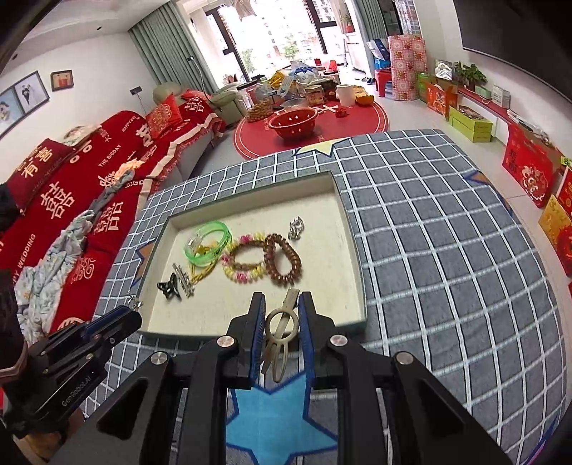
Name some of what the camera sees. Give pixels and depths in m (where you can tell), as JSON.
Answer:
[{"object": "silver ring", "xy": [296, 227]}, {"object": "red sofa cover", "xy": [89, 200]}, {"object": "beige hair clip", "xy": [281, 329], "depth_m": 0.121}, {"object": "tray", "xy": [352, 229]}]

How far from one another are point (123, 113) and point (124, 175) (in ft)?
3.71

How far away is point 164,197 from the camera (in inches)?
19.51

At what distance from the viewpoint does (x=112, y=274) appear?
377 millimetres

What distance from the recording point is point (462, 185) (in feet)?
0.78

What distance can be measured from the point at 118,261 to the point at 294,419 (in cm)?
46.5

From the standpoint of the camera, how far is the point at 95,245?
2.538 feet

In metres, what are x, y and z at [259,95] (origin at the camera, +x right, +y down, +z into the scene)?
(-0.129, -0.918, 1.129)

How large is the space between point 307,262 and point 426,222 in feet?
0.52

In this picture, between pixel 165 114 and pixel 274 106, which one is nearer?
pixel 274 106

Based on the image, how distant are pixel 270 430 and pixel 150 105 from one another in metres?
3.37

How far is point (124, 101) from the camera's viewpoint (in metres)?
1.72

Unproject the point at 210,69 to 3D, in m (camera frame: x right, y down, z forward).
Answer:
(-1.038, -2.613, 2.389)

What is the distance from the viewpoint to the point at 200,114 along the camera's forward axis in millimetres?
1726

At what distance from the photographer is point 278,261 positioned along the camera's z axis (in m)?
0.26

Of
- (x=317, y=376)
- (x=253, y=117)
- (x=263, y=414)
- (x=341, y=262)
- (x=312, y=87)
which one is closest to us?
(x=317, y=376)

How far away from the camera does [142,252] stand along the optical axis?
1.257 ft

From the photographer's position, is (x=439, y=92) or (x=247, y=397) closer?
(x=247, y=397)
